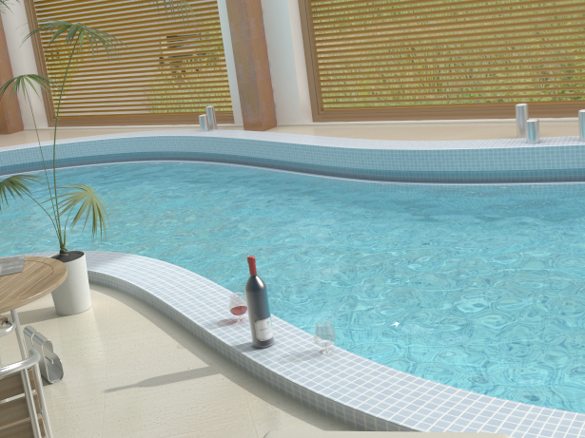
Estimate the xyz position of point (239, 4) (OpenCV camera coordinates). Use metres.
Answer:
(-0.63, -2.54, 9.85)

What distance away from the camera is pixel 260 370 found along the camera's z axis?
379 cm

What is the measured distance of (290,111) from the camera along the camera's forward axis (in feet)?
33.7

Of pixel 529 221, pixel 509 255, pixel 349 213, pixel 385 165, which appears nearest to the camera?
pixel 509 255

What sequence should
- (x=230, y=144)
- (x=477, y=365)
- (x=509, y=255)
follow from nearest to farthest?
(x=477, y=365) < (x=509, y=255) < (x=230, y=144)

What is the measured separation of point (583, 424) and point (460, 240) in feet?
10.4

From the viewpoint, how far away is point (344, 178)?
27.6 feet

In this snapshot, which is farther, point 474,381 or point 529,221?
point 529,221

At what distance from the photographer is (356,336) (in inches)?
188

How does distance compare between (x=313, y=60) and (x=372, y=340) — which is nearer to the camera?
(x=372, y=340)

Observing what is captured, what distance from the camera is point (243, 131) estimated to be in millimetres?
9929

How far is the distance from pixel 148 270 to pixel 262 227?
6.45 feet

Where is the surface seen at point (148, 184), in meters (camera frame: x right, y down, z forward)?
(-1.60, -0.38, 9.34)

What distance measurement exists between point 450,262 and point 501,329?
1.14 meters

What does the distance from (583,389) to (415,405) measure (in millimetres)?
1070

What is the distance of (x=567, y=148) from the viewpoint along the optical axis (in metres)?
7.15

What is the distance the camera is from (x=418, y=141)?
8081 mm

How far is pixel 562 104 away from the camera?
867cm

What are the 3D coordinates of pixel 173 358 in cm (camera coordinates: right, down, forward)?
(-59, 69, 415)

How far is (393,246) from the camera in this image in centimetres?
621

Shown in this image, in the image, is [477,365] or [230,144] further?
[230,144]

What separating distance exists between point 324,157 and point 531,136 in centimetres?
208

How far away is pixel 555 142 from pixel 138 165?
17.3 ft
